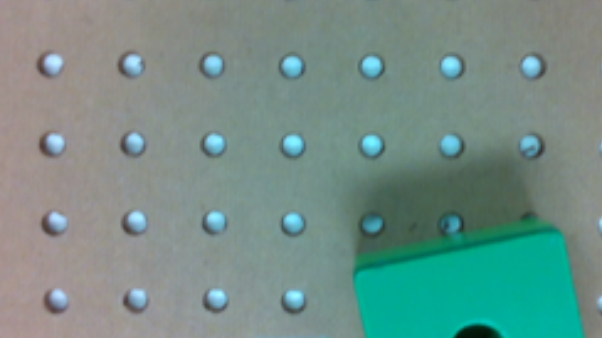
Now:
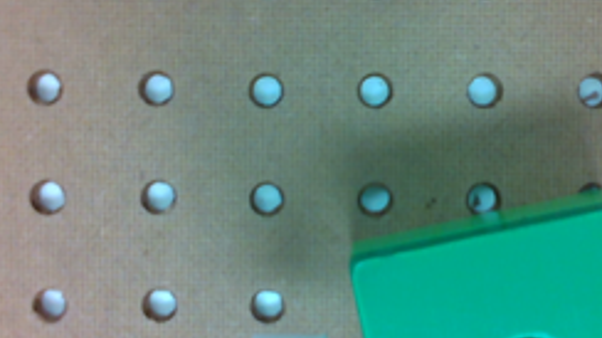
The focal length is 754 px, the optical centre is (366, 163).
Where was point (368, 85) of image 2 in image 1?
[367, 141]
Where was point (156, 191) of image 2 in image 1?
[212, 217]
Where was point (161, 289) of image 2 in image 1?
[216, 289]
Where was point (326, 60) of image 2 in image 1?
[336, 124]
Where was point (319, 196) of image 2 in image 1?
[331, 222]
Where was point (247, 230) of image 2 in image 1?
[279, 247]
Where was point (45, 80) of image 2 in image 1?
[132, 138]
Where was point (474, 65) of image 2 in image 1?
[444, 128]
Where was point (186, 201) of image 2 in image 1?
[234, 225]
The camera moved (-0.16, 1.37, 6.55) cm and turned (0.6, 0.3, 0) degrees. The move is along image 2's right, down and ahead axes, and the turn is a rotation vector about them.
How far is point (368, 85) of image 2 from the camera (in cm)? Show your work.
Match in image 1: (367, 141)
Lens distortion: small
With the camera's turn undone = (367, 141) rotated by (-0.6, -0.3, 0) degrees = (363, 149)
Disparity in y = 149 - 85 = 64 px
Pixels from centre = 149 - 163 = -14 px
Depth = (focal length * move down - pixels from centre * move ahead) / disparity = (754 * 1.37 - (-14) * 6.55) / 64 = (1032.98 - (-91.7)) / 64 = 1124.68 / 64 = 17.6 cm
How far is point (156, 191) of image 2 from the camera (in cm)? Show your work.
Match in image 1: (212, 217)
Lens distortion: small
With the camera's turn undone = (212, 217) rotated by (-0.6, -0.3, 0) degrees = (208, 225)
Disparity in x = 208 - 156 = 52 px
Pixels from centre = 208 - 366 = -158 px
Depth = (focal length * move right - pixels from centre * move ahead) / disparity = (754 * (-0.16) - (-158) * 6.55) / 52 = (-120.64 - (-1034.9)) / 52 = 914.26 / 52 = 17.6 cm
